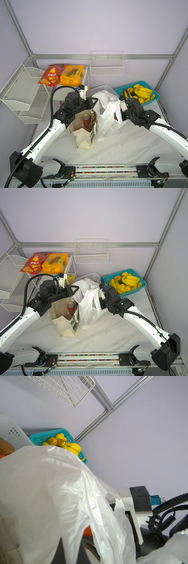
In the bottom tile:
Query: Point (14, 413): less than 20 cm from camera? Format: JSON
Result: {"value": false}
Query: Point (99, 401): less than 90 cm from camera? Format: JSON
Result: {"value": true}
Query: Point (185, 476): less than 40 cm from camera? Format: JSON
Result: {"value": false}
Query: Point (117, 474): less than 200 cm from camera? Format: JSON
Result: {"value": true}
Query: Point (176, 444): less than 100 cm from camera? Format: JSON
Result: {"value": true}
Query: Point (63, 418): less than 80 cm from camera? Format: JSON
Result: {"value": true}
